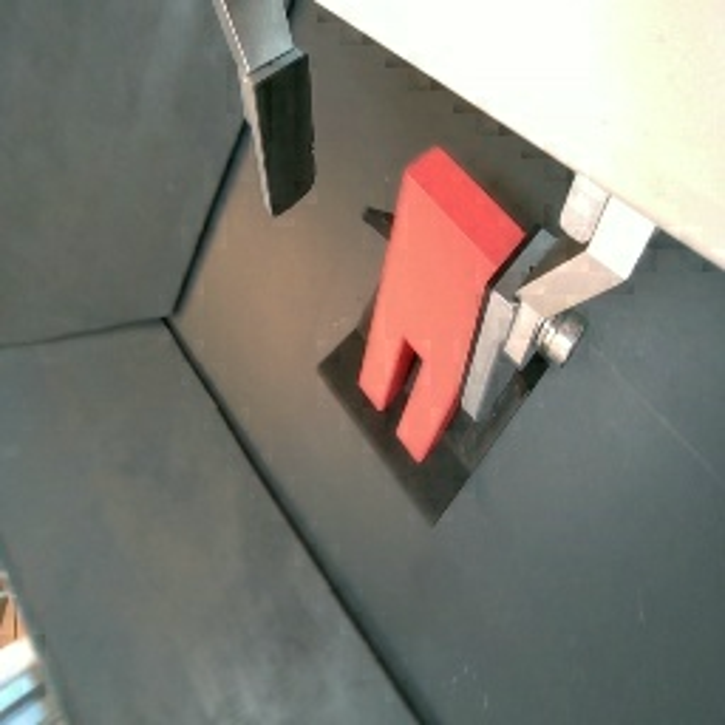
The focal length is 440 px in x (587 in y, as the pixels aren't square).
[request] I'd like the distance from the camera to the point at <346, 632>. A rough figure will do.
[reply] 0.37 m
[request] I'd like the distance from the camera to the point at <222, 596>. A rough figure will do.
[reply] 0.38 m
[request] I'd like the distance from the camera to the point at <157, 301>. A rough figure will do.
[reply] 0.45 m
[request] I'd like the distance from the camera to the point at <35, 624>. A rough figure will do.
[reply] 0.36 m
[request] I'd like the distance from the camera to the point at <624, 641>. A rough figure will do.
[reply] 0.28 m
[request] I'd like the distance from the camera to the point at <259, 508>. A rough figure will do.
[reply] 0.40 m
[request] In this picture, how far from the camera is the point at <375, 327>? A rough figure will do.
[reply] 0.28 m
